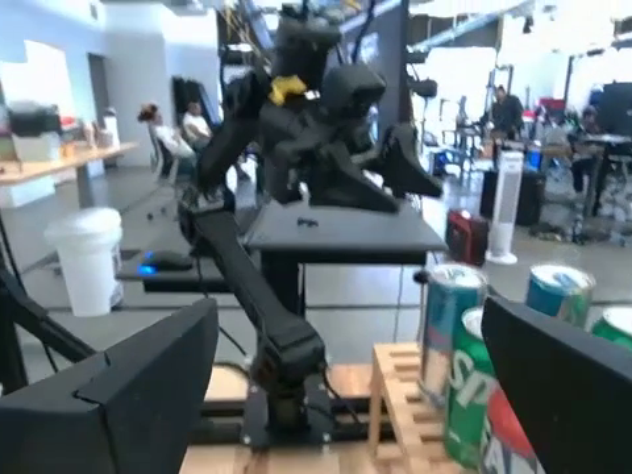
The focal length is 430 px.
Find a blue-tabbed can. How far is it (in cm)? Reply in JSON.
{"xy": [457, 285], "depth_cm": 36.7}
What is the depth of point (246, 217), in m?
1.255
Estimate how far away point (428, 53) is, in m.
4.533
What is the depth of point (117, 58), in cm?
507.9
